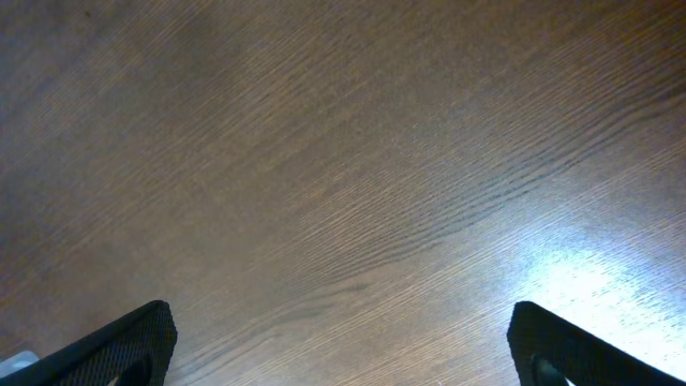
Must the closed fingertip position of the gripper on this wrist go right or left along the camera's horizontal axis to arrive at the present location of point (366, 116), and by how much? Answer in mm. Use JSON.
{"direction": "right", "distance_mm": 22}

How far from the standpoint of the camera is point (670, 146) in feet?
0.867

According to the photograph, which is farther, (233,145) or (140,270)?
(140,270)

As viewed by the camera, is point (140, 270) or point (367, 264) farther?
point (140, 270)

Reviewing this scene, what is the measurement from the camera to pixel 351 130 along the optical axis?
0.956ft

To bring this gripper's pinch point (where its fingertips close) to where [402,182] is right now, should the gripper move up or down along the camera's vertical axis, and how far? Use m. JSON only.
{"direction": "up", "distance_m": 0.042}

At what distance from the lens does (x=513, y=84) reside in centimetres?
27.1

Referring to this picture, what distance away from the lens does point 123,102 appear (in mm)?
311

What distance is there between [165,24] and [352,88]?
170 mm

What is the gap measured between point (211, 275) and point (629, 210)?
1.190ft

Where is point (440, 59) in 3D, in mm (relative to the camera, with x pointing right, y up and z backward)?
(79, 104, -274)

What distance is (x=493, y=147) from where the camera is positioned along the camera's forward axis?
0.280 metres

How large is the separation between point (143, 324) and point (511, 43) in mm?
296

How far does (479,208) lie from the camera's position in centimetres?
28.9

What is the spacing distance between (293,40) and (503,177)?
0.674 feet

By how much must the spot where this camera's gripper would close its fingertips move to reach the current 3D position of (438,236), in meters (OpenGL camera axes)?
(0.085, -0.003, -0.202)

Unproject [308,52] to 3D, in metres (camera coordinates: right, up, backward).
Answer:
(-0.026, 0.115, -0.285)

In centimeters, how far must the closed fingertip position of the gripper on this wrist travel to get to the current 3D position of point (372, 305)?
23.1

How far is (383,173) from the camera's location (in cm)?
29.4

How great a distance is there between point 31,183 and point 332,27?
1.067 ft

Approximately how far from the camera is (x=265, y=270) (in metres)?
0.321

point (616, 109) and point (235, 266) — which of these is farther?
point (235, 266)

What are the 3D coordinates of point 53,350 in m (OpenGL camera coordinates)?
(-0.303, -0.168, -0.365)

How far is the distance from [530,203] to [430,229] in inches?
3.27

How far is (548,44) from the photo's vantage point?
0.263 m
